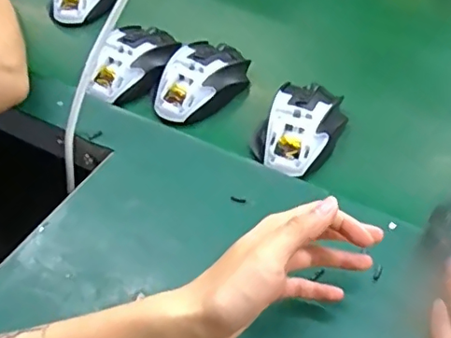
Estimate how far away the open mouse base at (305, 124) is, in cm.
50.7
